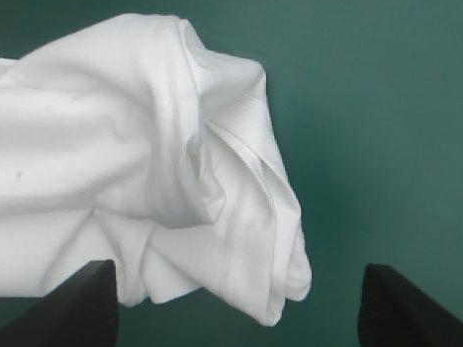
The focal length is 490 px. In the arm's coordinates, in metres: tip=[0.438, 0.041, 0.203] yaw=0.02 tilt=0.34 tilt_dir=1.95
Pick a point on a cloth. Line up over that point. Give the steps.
Cloth: at (121, 144)
Where the gripper would land: (261, 234)
Offset right in the picture ≈ -0.057 m
Offset up in the picture ≈ 0.037 m
Picture right, in the arm's axes = (cos(yaw), sin(yaw)) = (cos(0.02), sin(0.02)) = (1.000, 0.020)
Picture up, in the arm's axes = (-sin(yaw), cos(yaw)) = (-0.020, 1.000)
Move = offset right × picture right + offset up × picture up = -0.057 × (1.000, 0.020) + 0.037 × (-0.020, 1.000) = (-0.058, 0.036) m
Target = tip + move = (0.438, 0.041) + (-0.058, 0.036) = (0.380, 0.077) m
Length of the move = √((-0.058)² + 0.036²) = 0.068 m
Lined up before the move (within 0.02 m)? 0.068 ≥ 0.02, so no
